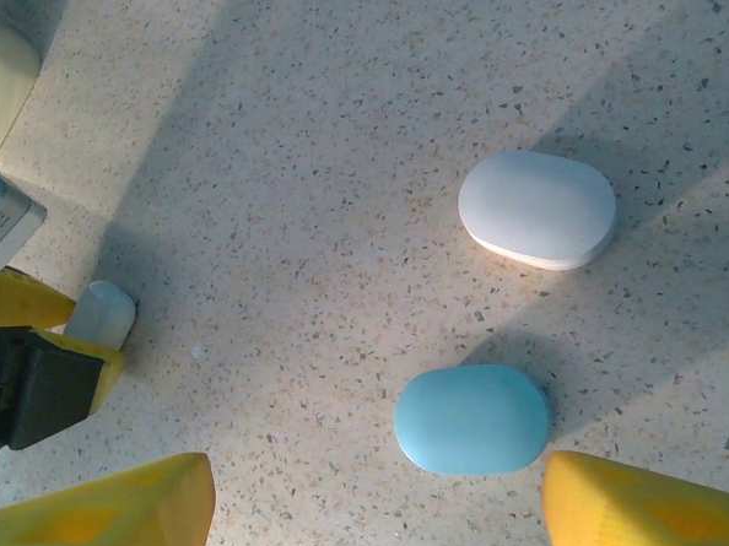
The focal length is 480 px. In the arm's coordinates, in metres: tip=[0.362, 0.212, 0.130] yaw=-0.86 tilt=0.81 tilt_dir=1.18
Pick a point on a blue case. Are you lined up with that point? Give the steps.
Blue case: at (473, 420)
Spot straight below the gripper: (486, 447)
Error right in the picture ≈ -0.004 m
Error up in the picture ≈ 0.010 m
Picture right, in the arm's axes = (cos(yaw), sin(yaw)) = (cos(-0.86), sin(-0.86)) = (0.652, -0.758)
Picture up, in the arm's axes = (-sin(yaw), cos(yaw)) = (0.758, 0.652)
Move = error right × picture right + error up × picture up = -0.004 × (0.652, -0.758) + 0.010 × (0.758, 0.652) = (0.005, 0.010) m
New position = tip + move = (0.362, 0.212) + (0.005, 0.010) = (0.367, 0.222) m
Distance to move = √(0.005² + 0.010²) = 0.011 m
Lined up (within 0.02 m)? 0.011 < 0.02, so yes
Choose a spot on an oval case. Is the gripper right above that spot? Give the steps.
Oval case: at (538, 209)
Spot straight below the gripper: (486, 447)
Error right in the picture ≈ 0.026 m
Error up in the picture ≈ 0.086 m
Picture right, in the arm's axes = (cos(yaw), sin(yaw)) = (cos(-0.86), sin(-0.86)) = (0.652, -0.758)
Picture up, in the arm's axes = (-sin(yaw), cos(yaw)) = (0.758, 0.652)
Move = error right × picture right + error up × picture up = 0.026 × (0.652, -0.758) + 0.086 × (0.758, 0.652) = (0.082, 0.036) m
New position = tip + move = (0.362, 0.212) + (0.082, 0.036) = (0.444, 0.248) m
Distance to move = √(0.082² + 0.036²) = 0.090 m
Lined up (within 0.02 m)? 0.090 ≥ 0.02, so no
